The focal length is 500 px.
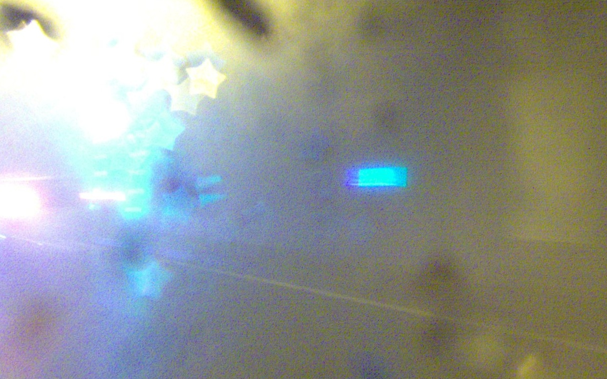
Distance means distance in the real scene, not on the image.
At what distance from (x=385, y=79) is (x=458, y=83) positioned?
1298 millimetres

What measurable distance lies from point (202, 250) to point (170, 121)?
3.47m

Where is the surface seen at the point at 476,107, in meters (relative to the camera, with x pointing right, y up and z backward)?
(2.37, 1.09, -6.61)

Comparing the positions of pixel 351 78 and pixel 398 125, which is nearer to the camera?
pixel 398 125

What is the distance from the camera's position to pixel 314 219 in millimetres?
8885

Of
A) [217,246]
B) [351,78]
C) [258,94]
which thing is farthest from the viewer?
[217,246]

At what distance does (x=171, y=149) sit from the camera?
1282 cm

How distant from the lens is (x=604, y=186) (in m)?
5.44

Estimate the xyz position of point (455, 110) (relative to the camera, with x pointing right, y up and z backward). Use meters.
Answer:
(2.16, 1.09, -6.88)

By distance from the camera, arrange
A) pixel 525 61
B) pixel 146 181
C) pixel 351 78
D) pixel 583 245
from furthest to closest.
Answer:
pixel 146 181 → pixel 351 78 → pixel 525 61 → pixel 583 245

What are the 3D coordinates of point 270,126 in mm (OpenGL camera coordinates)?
(-631, 1204, -9845)

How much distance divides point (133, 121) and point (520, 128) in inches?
433

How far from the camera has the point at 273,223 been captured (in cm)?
971

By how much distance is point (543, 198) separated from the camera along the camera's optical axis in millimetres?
5962

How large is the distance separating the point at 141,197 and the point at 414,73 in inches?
176

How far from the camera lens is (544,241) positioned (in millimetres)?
5903

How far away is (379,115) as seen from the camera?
7.84m

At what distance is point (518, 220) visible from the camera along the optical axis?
6137 mm

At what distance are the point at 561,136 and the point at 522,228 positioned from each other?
1220 mm

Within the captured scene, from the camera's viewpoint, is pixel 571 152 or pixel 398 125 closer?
pixel 571 152

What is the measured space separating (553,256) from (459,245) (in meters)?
1.28

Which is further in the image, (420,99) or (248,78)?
(248,78)

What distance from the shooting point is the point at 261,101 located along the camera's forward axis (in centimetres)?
1001
